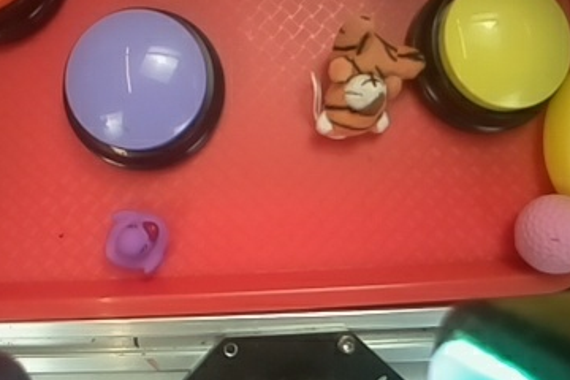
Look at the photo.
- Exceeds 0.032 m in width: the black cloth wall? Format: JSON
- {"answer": null}
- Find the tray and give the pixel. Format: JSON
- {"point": [3, 284]}
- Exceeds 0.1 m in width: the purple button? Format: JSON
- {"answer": false}
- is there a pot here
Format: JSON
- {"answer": false}
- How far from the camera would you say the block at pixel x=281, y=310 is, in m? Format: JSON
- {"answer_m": null}
